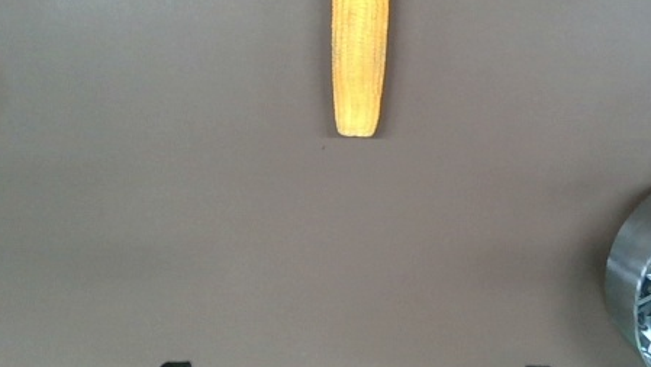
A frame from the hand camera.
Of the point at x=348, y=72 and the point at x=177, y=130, the point at x=348, y=72 is higher.
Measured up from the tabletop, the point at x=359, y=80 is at 43 mm.
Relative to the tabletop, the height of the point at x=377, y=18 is 42 mm.
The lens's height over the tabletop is 558 mm.
